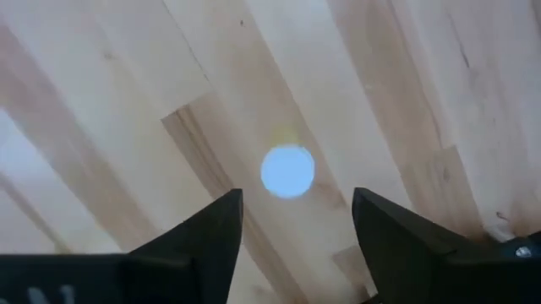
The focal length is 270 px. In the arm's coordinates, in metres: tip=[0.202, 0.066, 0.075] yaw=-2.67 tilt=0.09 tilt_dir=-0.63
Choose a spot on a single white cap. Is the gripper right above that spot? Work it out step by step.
Single white cap: at (287, 171)
Going straight down, the gripper lands at: (297, 178)
Offset right in the picture ≈ -0.005 m
Offset up in the picture ≈ 0.003 m
Picture right, in the arm's axes = (cos(yaw), sin(yaw)) = (cos(-2.67), sin(-2.67)) = (-0.891, -0.454)
Picture up, in the arm's axes = (-sin(yaw), cos(yaw)) = (0.454, -0.891)
Move = offset right × picture right + offset up × picture up = -0.005 × (-0.891, -0.454) + 0.003 × (0.454, -0.891) = (0.006, 0.000) m
Target = tip + move = (0.202, 0.066) + (0.006, 0.000) = (0.208, 0.066) m
Distance to move = √(0.006² + 0.000²) = 0.006 m
Lined up (within 0.02 m)? 0.006 < 0.02, so yes
